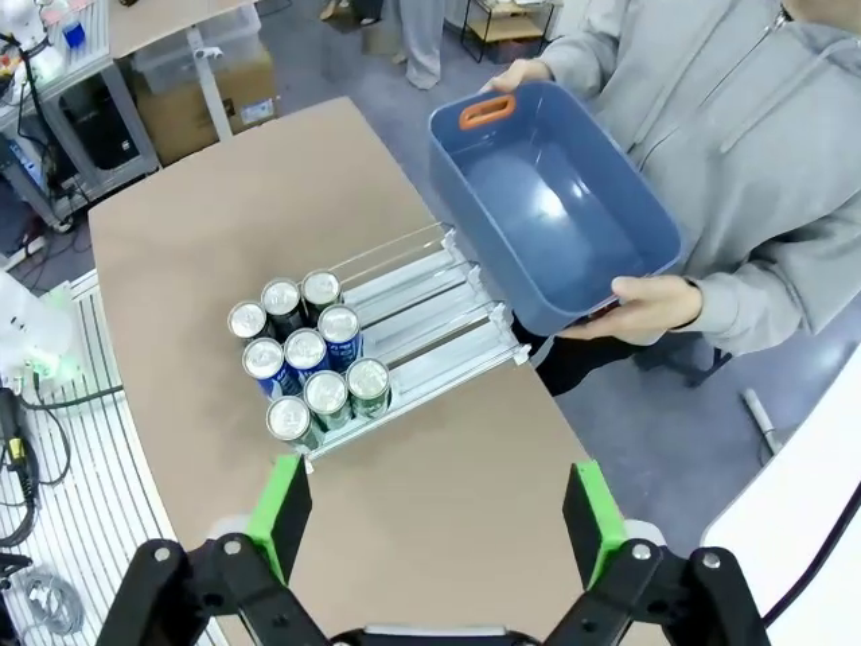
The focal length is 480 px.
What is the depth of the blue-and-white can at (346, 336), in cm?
59.7
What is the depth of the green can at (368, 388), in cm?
56.0
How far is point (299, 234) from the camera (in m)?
0.794
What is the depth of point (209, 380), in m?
0.689
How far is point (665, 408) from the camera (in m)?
1.706
